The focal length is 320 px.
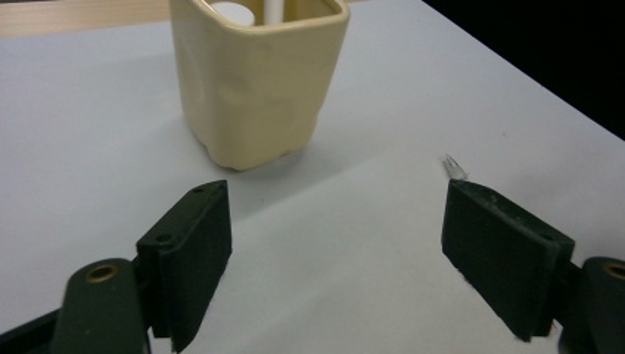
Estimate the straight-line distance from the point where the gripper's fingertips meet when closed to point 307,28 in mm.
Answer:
95

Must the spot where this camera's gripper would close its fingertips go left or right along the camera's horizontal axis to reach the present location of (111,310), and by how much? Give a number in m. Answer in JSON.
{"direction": "left", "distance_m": 0.044}

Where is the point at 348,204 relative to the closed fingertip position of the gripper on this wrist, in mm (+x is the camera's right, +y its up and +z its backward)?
(18, -13, -127)

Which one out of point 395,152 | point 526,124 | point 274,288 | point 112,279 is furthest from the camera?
point 526,124

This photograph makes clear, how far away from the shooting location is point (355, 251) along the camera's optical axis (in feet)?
0.71

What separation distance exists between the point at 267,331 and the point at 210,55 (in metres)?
0.15

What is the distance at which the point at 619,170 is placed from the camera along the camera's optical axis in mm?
346

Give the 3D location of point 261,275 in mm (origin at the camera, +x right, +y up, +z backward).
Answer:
(-31, -59, -193)

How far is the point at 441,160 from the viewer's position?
0.29 m

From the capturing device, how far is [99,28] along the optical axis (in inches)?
13.02

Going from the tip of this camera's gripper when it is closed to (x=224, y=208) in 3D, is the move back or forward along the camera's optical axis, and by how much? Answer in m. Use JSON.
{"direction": "back", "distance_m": 0.024}

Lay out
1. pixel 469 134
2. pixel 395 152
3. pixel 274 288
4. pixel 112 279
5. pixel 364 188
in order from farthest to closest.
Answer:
pixel 469 134 → pixel 395 152 → pixel 364 188 → pixel 274 288 → pixel 112 279

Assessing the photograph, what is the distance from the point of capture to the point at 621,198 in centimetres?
31.7

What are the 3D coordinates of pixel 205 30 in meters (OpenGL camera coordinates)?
(-0.051, 0.071, -0.153)

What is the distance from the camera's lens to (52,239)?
7.01 inches

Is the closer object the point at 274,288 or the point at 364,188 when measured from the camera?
the point at 274,288

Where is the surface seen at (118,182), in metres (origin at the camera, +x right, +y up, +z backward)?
(-0.127, -0.003, -0.209)

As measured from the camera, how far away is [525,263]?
2.72 inches

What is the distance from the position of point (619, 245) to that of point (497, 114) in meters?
0.17

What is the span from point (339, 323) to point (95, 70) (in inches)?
10.91

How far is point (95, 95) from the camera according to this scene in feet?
0.82

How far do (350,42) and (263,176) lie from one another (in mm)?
240

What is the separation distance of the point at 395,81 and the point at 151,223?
0.941ft

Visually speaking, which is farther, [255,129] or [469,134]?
[469,134]

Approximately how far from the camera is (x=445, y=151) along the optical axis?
0.30 m

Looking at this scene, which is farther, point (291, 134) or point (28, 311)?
point (291, 134)
